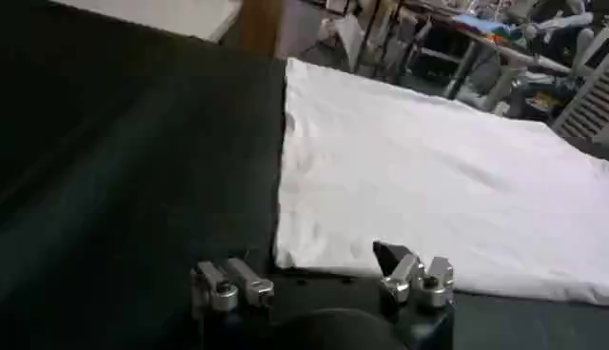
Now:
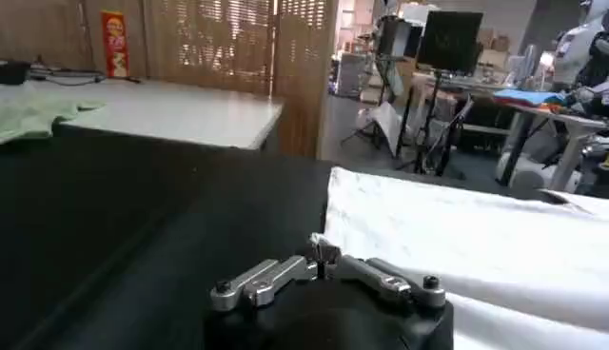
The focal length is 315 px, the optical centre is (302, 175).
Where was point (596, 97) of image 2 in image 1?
[539, 33]
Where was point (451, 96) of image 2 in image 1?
[413, 15]
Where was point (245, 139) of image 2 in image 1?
[204, 31]
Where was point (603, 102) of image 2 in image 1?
[545, 39]
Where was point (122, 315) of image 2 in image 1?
[116, 151]
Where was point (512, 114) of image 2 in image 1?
[467, 43]
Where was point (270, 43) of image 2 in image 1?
out of view
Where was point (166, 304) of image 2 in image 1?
[148, 148]
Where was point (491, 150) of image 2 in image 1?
[443, 77]
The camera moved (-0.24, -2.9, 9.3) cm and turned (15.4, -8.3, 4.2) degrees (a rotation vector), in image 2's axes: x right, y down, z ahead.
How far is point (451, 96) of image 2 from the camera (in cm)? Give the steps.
In image 1: (413, 15)
Lens distortion: small
With the camera's turn undone = (413, 15) rotated by (-15.4, 8.3, -4.2) degrees = (445, 96)
Shift in x = 445 - 451 = -6 px, too small to triangulate
Depth by eye ≈ 221.7 cm
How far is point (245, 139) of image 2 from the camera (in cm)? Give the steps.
In image 1: (204, 31)
Lens distortion: small
With the camera's turn undone = (204, 31) rotated by (-15.4, 8.3, -4.2) degrees = (252, 132)
Shift in x = 252 - 245 = 7 px, too small to triangulate
Depth by eye ≈ 66.3 cm
